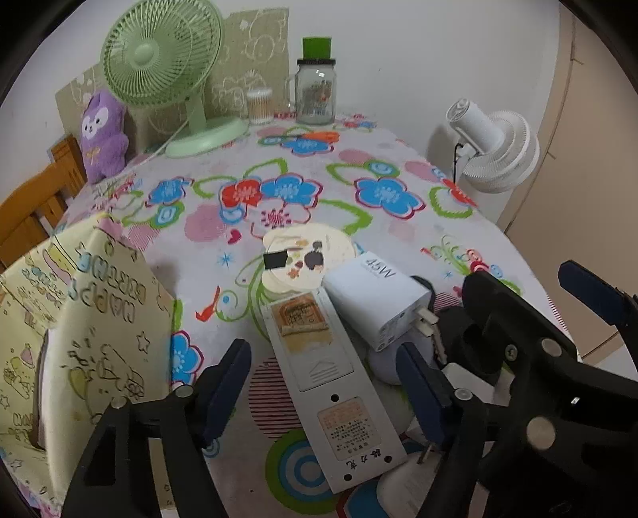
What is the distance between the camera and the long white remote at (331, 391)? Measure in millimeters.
119

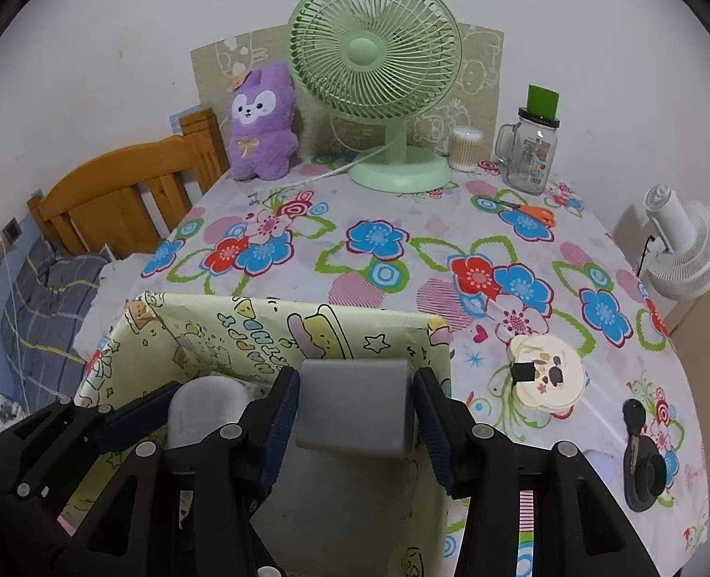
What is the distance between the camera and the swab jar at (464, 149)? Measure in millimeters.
443

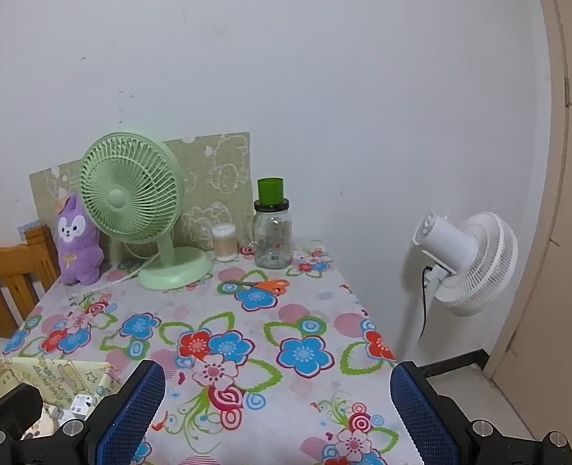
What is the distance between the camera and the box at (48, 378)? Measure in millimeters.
246

